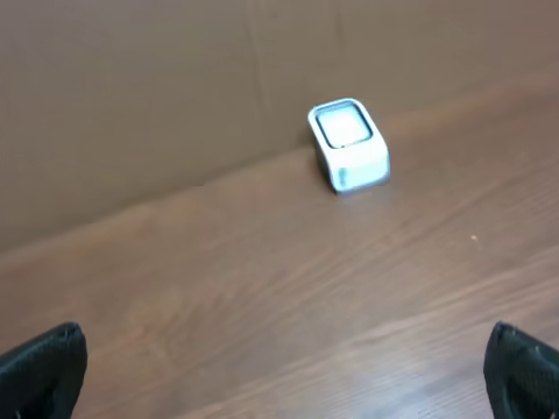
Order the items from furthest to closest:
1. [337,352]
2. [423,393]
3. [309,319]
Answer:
[309,319], [337,352], [423,393]

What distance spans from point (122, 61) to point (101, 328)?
14.20 inches

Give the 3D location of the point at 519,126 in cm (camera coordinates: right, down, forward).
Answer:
(39.7, -13.7, 61.8)

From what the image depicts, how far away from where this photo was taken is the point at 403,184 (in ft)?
1.853

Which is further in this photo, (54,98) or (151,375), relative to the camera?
(54,98)

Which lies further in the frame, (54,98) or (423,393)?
(54,98)

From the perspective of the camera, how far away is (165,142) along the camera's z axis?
615 mm

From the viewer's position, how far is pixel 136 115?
0.577 m

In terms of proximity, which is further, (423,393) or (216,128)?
(216,128)

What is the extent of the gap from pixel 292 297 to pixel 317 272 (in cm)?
4.5

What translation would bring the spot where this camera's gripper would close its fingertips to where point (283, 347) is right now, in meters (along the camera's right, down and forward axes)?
(0.005, 0.114, 0.309)

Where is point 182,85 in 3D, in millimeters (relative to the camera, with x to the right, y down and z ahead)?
(-147, -187, 572)

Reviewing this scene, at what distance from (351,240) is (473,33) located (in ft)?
1.544

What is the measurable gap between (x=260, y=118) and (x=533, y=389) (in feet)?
1.989

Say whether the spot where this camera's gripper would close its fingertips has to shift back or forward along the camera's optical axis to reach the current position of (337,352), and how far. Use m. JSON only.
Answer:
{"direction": "forward", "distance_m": 0.295}

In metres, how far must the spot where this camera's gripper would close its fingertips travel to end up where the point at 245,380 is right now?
0.324

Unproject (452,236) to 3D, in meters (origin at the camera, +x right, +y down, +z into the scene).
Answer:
(0.218, 0.035, 0.475)

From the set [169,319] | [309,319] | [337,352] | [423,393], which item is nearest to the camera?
[423,393]

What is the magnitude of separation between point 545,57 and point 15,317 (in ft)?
3.381

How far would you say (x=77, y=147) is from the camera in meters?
0.577

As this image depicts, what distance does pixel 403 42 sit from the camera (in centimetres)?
64.1

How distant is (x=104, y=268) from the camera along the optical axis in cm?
54.4

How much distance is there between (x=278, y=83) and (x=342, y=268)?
324 millimetres

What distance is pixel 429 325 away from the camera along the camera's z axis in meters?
0.393

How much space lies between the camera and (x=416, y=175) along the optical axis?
0.575m

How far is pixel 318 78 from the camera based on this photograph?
63.3cm

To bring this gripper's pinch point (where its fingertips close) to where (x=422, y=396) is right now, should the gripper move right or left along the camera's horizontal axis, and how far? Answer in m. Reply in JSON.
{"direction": "right", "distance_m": 0.132}
